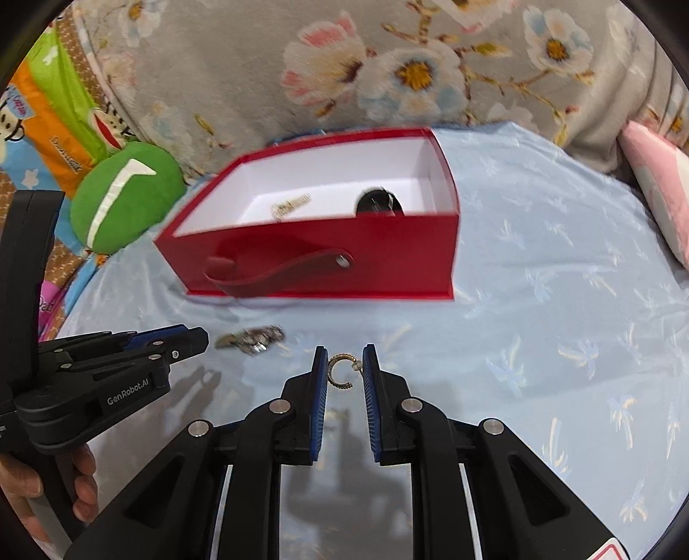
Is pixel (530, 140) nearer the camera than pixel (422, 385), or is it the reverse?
Pixel (422, 385)

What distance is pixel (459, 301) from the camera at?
23.6 cm

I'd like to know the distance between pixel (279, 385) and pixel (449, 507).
19.1 cm

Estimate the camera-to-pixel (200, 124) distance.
47.8 cm

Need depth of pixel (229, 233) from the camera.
22.6 cm

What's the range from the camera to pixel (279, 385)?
20.9 cm

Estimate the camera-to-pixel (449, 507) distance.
3.8 cm

